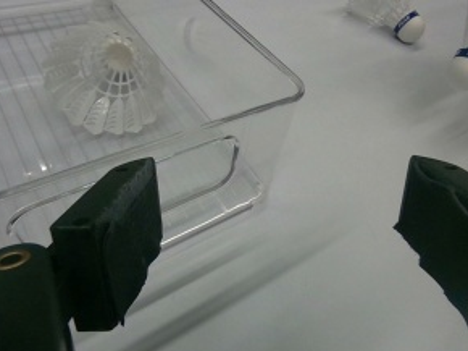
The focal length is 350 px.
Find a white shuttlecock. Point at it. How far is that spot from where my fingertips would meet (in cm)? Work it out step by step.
Where the fingertips would meet: pixel (272, 179), depth ≈ 10.8 cm
White shuttlecock: pixel (100, 67), depth ≈ 22.6 cm
Forward = object depth - fingertip depth = 22.6 - 10.8 = 11.8 cm
Right of the fingertips ≈ -10.6 cm
Down from the fingertips ≈ -7.8 cm
Total distance = sqrt(forward^2 + right^2 + down^2) = sqrt(11.8^2 + (-10.6)^2 + (-7.8)^2) = 17.7 cm
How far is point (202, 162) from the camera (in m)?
0.216
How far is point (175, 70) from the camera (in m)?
0.270
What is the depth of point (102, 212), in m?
0.073
